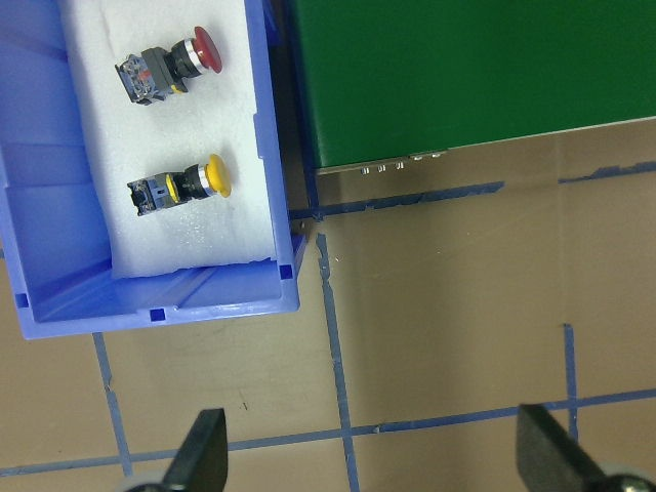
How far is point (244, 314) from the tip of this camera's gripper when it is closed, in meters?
0.192

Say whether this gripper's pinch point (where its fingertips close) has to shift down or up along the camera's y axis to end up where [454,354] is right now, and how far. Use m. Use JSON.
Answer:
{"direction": "down", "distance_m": 0.052}

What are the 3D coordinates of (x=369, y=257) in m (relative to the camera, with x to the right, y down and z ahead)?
(0.038, 0.010, 0.471)

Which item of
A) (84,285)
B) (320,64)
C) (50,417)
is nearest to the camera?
(320,64)

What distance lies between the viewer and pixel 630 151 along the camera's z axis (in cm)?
45.5

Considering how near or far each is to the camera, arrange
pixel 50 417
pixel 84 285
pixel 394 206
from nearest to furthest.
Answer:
pixel 84 285
pixel 394 206
pixel 50 417

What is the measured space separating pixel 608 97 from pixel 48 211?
448 mm

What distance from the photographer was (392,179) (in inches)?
18.02

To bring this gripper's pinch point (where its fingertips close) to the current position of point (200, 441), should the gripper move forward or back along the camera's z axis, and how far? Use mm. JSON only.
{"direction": "back", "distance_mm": 36}

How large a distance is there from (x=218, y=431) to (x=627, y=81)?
40.2 cm

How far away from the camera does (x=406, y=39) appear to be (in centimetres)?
36.7

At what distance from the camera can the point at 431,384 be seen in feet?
1.626

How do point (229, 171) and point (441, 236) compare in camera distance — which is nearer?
point (229, 171)

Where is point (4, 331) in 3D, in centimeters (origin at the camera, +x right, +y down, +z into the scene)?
(-33.3, 8.5, 48.3)

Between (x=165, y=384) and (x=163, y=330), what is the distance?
0.194 feet

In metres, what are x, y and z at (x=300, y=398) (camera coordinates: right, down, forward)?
(-0.031, 0.157, 0.497)

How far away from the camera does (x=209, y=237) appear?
43.6 centimetres

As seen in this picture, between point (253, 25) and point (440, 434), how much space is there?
0.429 metres

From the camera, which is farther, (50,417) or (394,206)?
(50,417)

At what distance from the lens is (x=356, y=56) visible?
1.211 ft

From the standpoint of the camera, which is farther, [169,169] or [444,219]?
[444,219]

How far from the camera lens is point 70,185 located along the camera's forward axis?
398mm

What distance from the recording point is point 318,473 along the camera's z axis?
1.682 ft

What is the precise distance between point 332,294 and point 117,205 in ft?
0.715

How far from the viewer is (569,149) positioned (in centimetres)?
45.4

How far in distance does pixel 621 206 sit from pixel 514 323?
0.506ft

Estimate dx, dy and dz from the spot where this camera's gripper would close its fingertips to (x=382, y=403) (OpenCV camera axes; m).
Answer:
(0.042, 0.106, 0.338)
